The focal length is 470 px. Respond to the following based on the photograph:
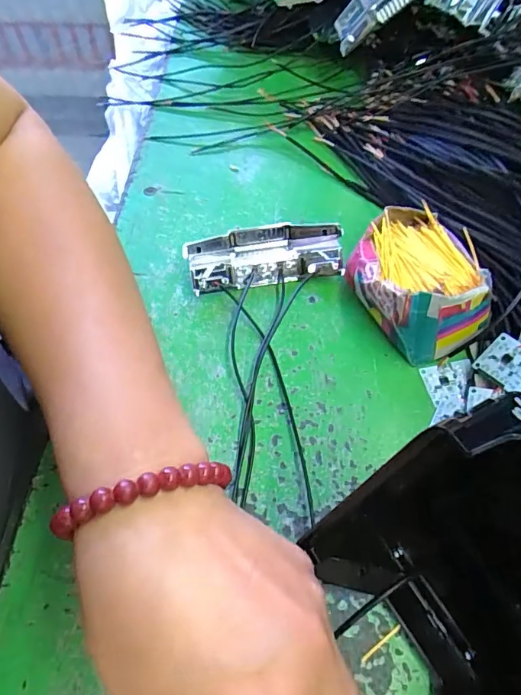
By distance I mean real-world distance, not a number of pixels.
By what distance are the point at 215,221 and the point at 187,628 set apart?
0.260 metres

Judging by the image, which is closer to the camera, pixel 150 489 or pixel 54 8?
pixel 150 489

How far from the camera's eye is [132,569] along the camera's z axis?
0.482ft

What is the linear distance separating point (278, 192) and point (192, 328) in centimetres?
13.3

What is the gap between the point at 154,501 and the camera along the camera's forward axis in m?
0.159

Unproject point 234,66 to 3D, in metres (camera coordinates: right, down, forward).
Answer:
(-0.023, -0.249, 0.416)

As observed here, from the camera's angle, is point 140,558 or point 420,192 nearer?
point 140,558

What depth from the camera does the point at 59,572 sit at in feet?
0.724

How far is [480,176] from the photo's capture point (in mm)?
300

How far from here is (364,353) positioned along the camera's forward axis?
0.279m

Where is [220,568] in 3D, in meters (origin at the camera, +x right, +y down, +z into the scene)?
(-0.013, 0.072, 0.153)

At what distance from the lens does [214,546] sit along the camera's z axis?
15.8 centimetres

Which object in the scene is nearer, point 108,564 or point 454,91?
point 108,564

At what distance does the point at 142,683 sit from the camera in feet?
0.459

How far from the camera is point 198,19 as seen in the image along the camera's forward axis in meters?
0.467

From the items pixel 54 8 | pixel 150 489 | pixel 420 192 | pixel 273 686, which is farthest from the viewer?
pixel 54 8

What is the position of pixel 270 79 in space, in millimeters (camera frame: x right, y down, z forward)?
(8, -226, 397)

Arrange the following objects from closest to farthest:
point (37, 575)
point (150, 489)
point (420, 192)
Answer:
point (150, 489), point (37, 575), point (420, 192)

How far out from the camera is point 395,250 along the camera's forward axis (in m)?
0.283

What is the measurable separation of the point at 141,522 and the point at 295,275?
7.50 inches

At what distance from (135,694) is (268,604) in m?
0.047

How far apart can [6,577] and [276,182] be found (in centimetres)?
29.9

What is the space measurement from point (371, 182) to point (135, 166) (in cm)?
18.0
